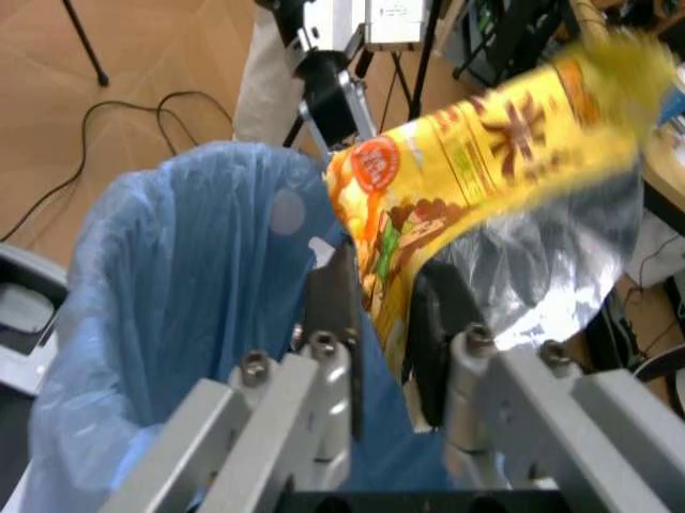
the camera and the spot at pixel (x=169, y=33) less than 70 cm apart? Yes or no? No.
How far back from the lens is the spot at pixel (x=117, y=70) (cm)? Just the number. 139
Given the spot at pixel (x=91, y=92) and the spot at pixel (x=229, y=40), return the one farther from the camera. spot at pixel (x=229, y=40)
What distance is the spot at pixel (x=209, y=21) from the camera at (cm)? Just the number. 164
